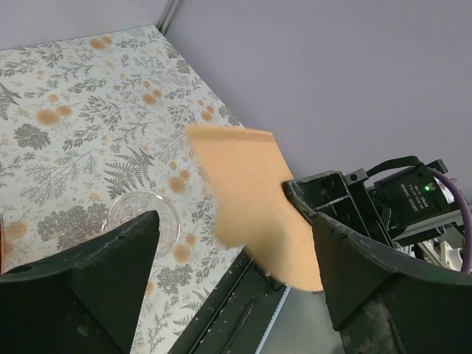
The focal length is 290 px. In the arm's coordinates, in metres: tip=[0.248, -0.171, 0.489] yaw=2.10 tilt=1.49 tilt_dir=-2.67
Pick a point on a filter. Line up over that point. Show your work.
Filter: pixel (251, 200)
Going straight down, the gripper lands at: (233, 216)
Offset right in the picture ≈ 0.006 m
Offset up in the picture ≈ 0.009 m
Picture right, in the arm's axes = (cos(yaw), sin(yaw)) = (cos(2.10), sin(2.10)) = (-0.505, 0.863)
Picture up, in the arm's axes = (-sin(yaw), cos(yaw)) = (-0.863, -0.505)
Move = offset right * picture right + offset up * picture up = 0.006 * (-0.505, 0.863) + 0.009 * (-0.863, -0.505) = (-0.011, 0.001) m
Goal = tip + move = (0.248, -0.171) + (-0.011, 0.001) = (0.237, -0.170) m
Length of the move = sqrt((-0.011)^2 + 0.001^2) = 0.011 m
Lined up already (within 0.02 m)? 0.011 < 0.02, so yes
